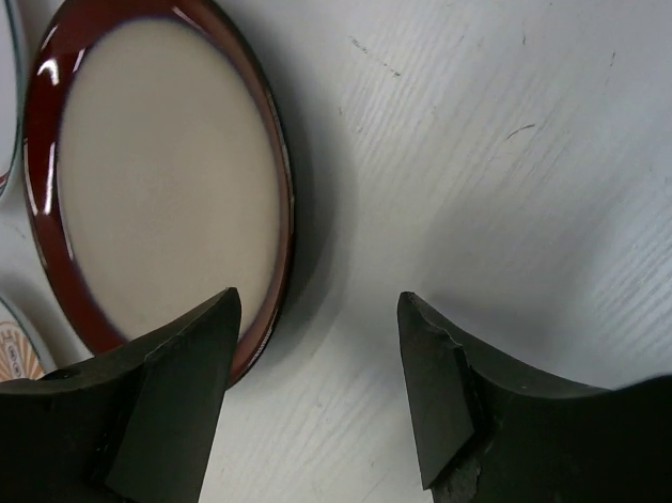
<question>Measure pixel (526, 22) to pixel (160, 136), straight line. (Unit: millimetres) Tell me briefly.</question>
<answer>Straight line: 167 millimetres.</answer>
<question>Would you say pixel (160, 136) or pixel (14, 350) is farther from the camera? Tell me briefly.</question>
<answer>Pixel (14, 350) is the farther one.</answer>
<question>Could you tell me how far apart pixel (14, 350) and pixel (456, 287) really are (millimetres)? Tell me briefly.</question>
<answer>They're about 367 millimetres apart.</answer>
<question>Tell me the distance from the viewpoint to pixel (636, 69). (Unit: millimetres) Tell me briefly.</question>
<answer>Approximately 114 millimetres.</answer>
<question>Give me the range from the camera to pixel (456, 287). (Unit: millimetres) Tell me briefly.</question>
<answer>About 149 millimetres.</answer>
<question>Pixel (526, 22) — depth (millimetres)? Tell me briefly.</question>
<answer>About 126 millimetres.</answer>
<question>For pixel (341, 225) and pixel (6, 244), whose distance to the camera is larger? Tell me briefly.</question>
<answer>Probably pixel (6, 244).</answer>
